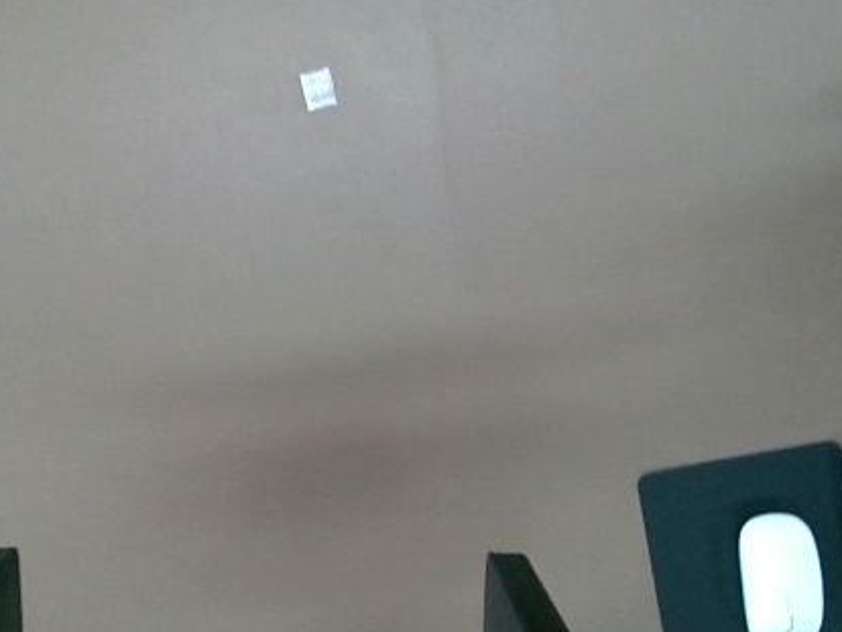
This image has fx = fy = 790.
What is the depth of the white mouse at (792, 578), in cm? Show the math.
True size ~ 5.9 cm
Endpoints: (743, 584), (820, 575)
Size in the image = sqrt((820 - 743)**2 + (584 - 575)**2) = 78 px
Distance from the camera = focal length * true size / size in the image = 790 * 5.9 / 78 = 59.8 cm
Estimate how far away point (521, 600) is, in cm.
12.7
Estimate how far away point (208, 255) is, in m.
0.653
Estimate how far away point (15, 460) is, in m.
0.689
